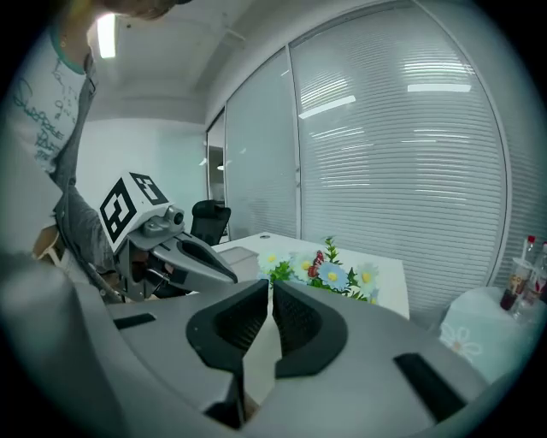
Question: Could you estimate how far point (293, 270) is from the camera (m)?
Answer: 0.163

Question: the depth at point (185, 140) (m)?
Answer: 1.876

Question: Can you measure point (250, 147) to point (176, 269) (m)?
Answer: 1.226

